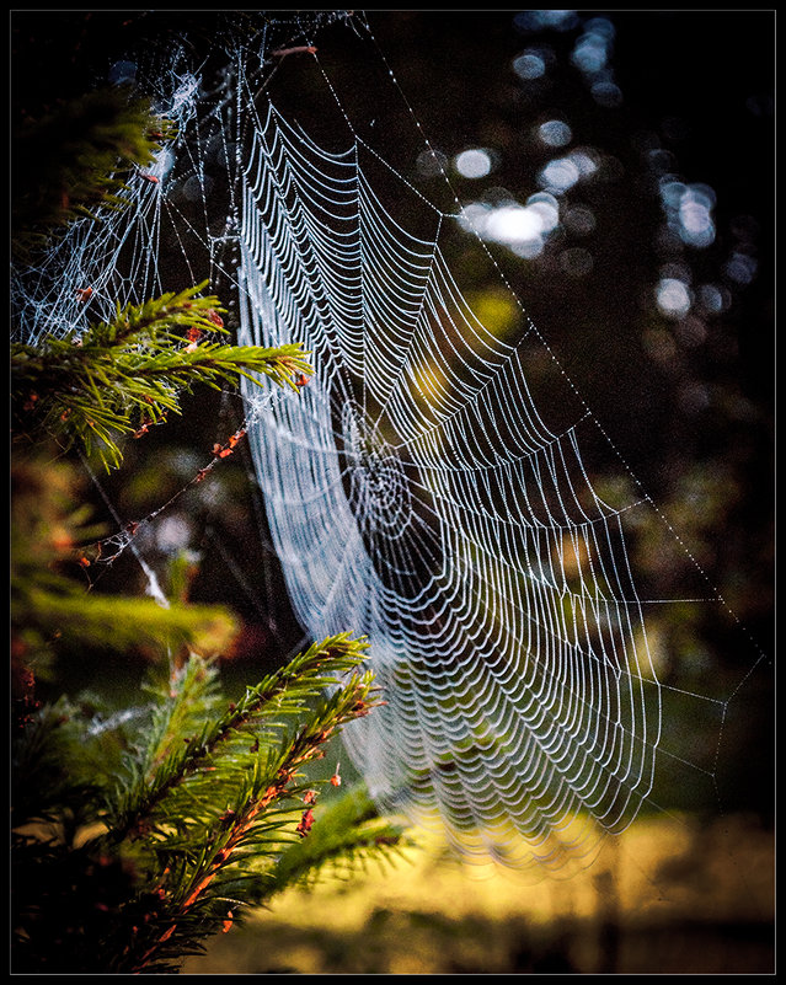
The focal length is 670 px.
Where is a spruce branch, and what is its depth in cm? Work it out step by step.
Location: (134, 373)
Endpoints: (14, 402), (299, 346)
Size in pixels = √((299 - 14)² + (402 - 346)²) = 290 px
True size ≈ 10.5 cm
Depth = focal length · true size / size in pixels = 670 · 10.5 / 290 = 24.3 cm
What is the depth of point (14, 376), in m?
0.23
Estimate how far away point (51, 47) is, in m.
0.24
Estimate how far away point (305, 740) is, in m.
0.25
